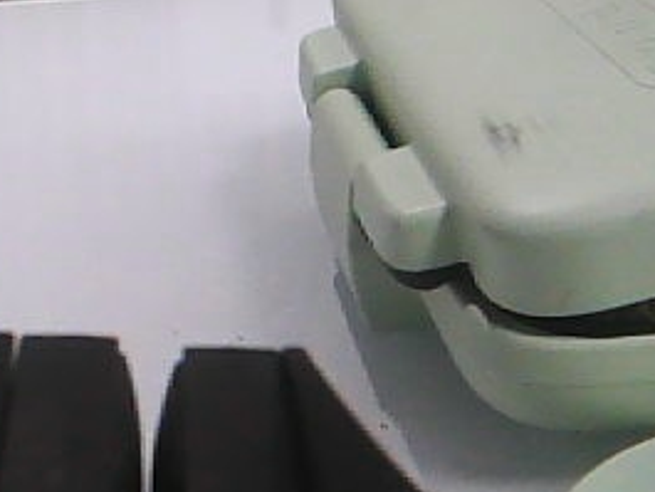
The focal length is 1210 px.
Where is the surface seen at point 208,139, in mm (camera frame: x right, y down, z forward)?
(-63, -57, 647)

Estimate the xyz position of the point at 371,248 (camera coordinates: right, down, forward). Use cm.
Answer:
(1.5, 0.1, 43.6)

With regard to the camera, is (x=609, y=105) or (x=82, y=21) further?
(x=82, y=21)

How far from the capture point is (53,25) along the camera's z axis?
82.2 cm

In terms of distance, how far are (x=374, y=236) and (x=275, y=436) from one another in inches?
11.84

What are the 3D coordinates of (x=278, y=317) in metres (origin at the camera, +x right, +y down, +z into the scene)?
(-0.020, 0.028, 0.488)

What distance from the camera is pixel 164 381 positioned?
44.9 centimetres

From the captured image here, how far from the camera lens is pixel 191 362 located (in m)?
0.110

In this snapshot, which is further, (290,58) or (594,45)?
(290,58)

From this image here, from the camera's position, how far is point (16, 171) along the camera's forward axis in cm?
61.0

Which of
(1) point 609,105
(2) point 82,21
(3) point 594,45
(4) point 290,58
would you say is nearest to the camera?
(1) point 609,105

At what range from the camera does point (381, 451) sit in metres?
0.097

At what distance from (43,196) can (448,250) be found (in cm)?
27.0

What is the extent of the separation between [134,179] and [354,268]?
0.647 feet

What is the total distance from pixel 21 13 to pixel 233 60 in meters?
0.194

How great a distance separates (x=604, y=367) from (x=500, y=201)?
56 mm

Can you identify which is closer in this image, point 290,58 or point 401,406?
point 401,406

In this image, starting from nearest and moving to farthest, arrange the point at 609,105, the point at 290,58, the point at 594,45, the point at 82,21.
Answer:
the point at 609,105
the point at 594,45
the point at 290,58
the point at 82,21

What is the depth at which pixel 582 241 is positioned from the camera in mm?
353

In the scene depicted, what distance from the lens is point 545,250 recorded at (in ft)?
1.161

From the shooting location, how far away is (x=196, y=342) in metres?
0.477

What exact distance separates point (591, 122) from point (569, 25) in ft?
0.238

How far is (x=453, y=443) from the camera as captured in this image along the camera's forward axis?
1.370 feet
